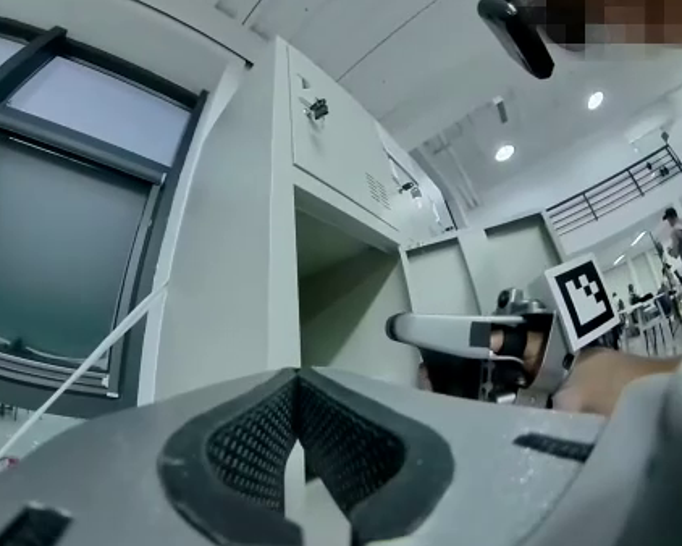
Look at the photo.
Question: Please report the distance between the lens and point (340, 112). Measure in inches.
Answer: 18.1 inches

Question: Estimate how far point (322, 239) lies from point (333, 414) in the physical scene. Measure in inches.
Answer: 14.0 inches

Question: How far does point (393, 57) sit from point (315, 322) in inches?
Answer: 72.4 inches

